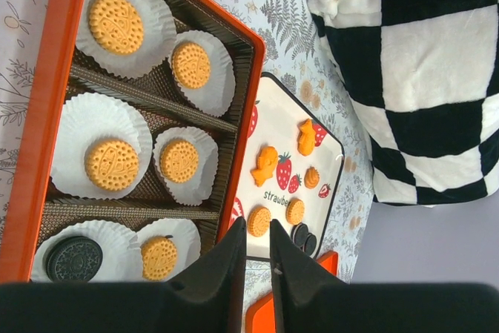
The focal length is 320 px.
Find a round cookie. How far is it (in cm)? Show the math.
Pixel: (112, 166)
Endpoints: (86, 165), (138, 165)
Size in the image = 138 - 86 = 52 px
True size ≈ 4.7 cm
Depth = focal length * true size / size in the image = 320 * 4.7 / 52 = 28.9 cm
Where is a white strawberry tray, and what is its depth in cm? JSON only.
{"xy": [280, 113], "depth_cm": 51.1}
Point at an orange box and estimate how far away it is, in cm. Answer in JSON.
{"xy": [11, 261], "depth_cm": 23.0}
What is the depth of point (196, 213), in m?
0.35
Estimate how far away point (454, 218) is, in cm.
88.2
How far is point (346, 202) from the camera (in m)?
0.80
